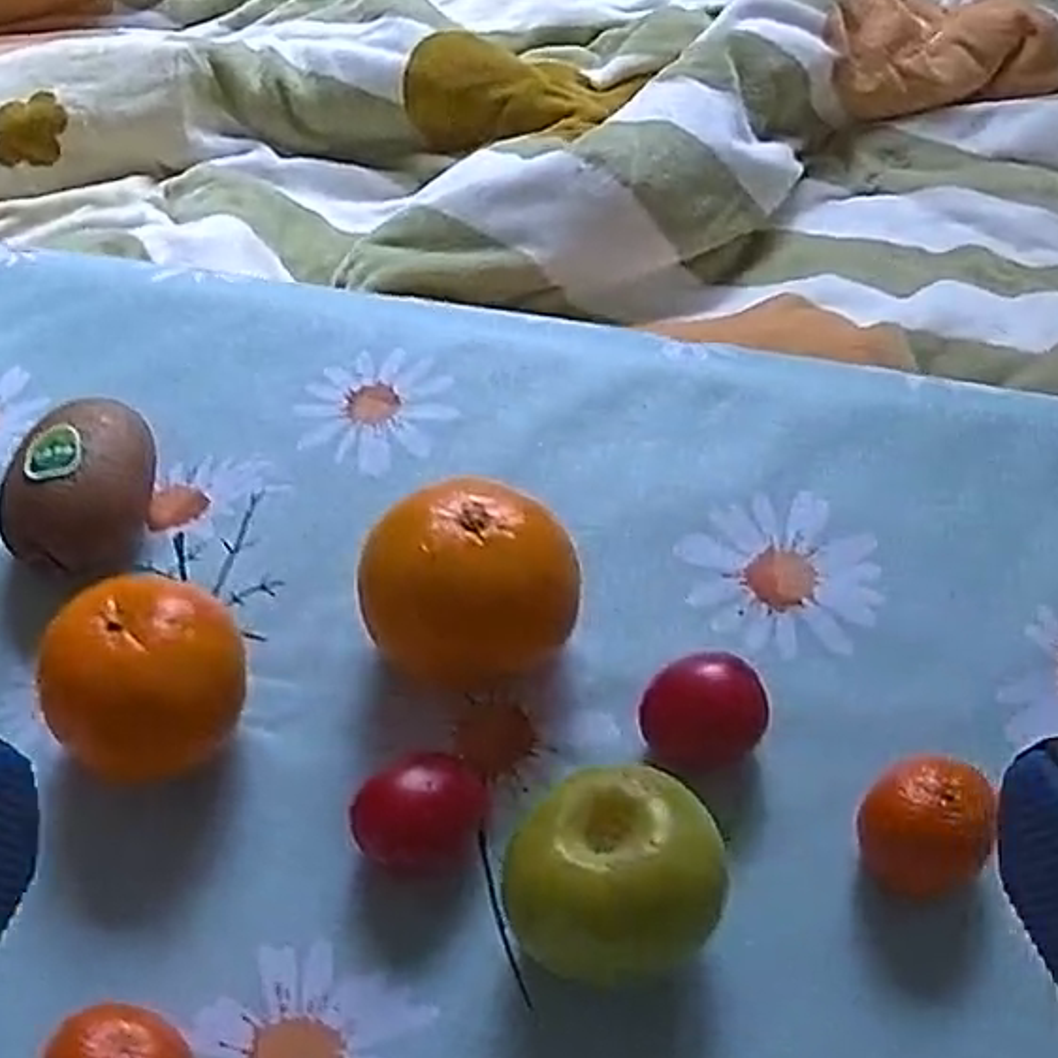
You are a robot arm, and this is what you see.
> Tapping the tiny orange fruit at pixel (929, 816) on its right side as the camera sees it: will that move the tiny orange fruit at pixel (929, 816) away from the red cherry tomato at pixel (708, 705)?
no
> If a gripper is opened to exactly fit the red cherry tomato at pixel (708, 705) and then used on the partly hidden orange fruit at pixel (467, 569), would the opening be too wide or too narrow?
too narrow
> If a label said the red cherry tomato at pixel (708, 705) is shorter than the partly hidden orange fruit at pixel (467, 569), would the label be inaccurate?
no
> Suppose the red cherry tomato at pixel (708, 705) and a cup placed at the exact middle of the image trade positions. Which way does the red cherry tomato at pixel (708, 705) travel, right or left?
left
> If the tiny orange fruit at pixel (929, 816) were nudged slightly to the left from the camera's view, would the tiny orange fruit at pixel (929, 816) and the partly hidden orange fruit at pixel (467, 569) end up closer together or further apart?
closer together
